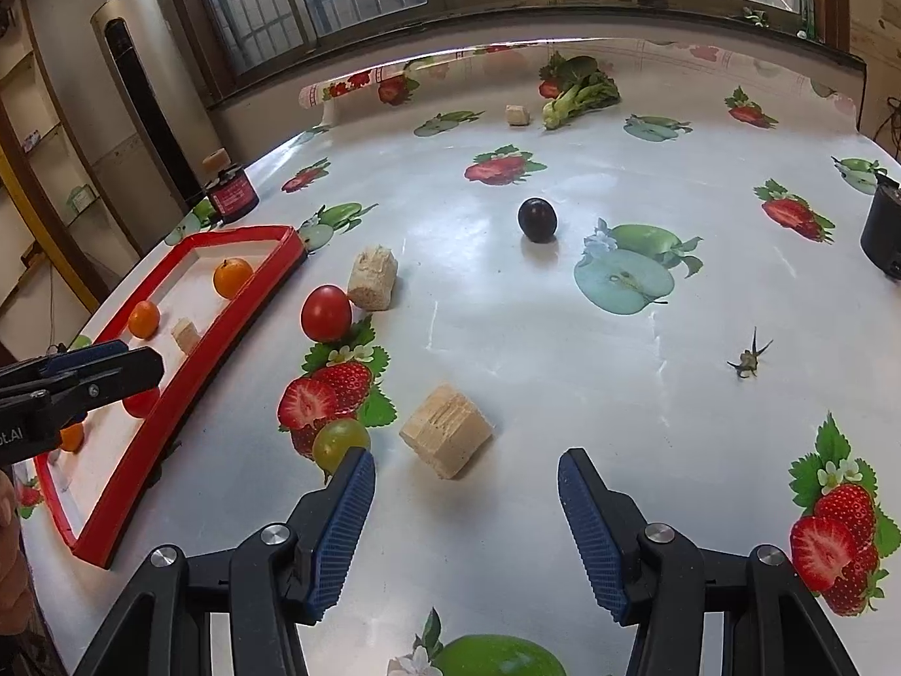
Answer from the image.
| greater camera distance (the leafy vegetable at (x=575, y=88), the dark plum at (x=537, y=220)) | the leafy vegetable |
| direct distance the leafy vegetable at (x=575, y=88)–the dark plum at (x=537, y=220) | 297mm |
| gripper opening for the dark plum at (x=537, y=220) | 26mm |
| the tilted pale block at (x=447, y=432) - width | 31mm |
